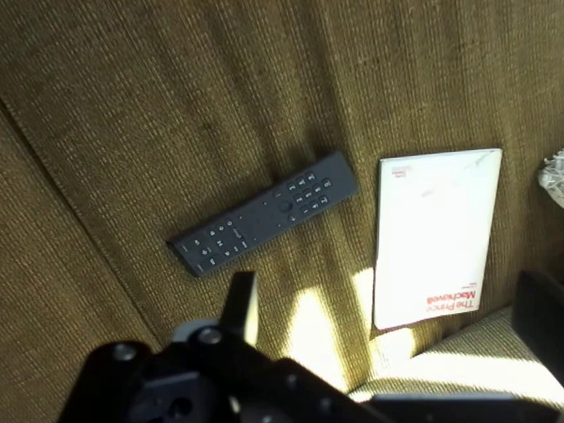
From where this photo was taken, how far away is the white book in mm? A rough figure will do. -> 494 mm
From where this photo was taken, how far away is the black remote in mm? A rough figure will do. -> 429 mm
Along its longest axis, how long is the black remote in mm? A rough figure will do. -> 173 mm
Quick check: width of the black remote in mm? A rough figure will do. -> 42 mm
